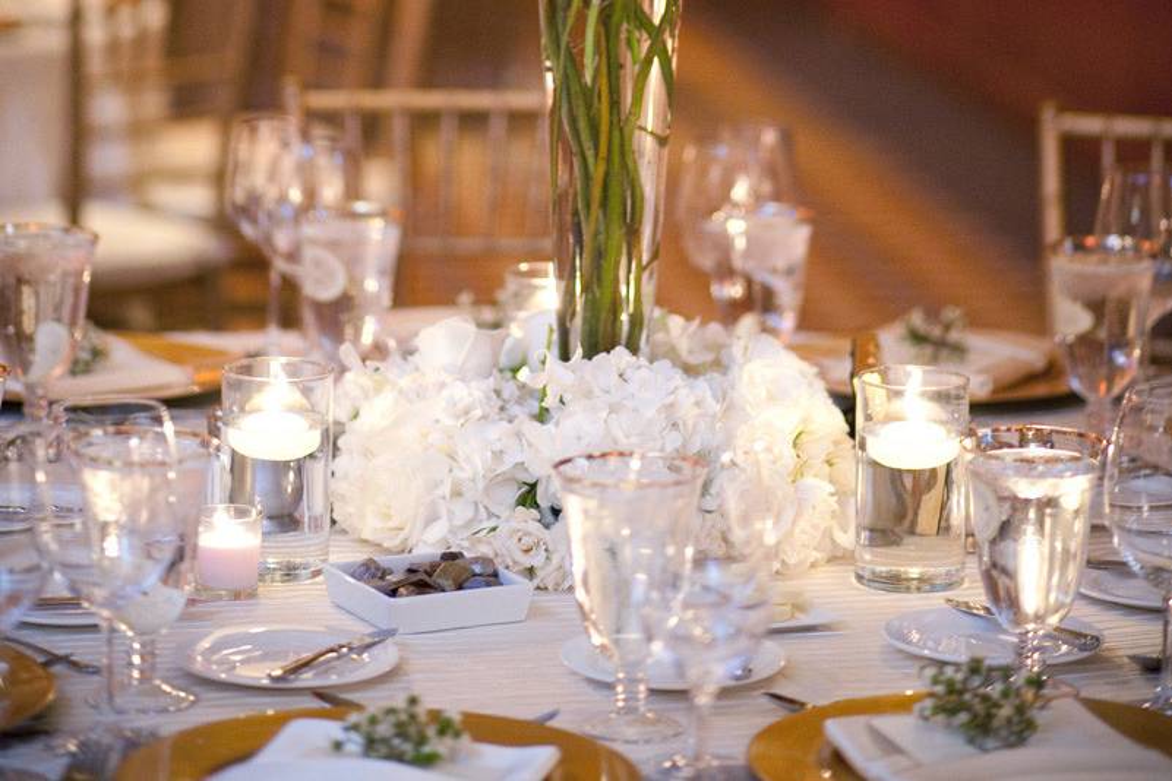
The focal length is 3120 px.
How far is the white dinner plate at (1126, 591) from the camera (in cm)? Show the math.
Opposite edges: (1081, 579), (1162, 598)
Real span parallel to the image plane ~ 6.6 cm
Apparent span = sqrt((1162 - 1081)**2 + (598 - 579)**2) = 83 px
Distance = focal length * real span / apparent span = 3120 * 6.6 / 83 = 248.1 cm
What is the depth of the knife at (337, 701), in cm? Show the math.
Opposite edges: (311, 693), (363, 708)
Real span parallel to the image plane ~ 3.7 cm
Apparent span = sqrt((363 - 311)**2 + (708 - 693)**2) = 54 px
Distance = focal length * real span / apparent span = 3120 * 3.7 / 54 = 213.8 cm
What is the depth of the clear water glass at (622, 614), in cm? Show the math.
Opposite edges: (628, 451), (628, 744)
Real span parallel to the image plane ~ 19.6 cm
Apparent span = 744 - 451 = 293 px
Distance = focal length * real span / apparent span = 3120 * 19.6 / 293 = 208.7 cm
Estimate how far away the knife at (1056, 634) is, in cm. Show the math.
Opposite edges: (945, 601), (1102, 646)
Real span parallel to the image plane ~ 12.2 cm
Apparent span = sqrt((1102 - 945)**2 + (646 - 601)**2) = 163 px
Distance = focal length * real span / apparent span = 3120 * 12.2 / 163 = 233.5 cm
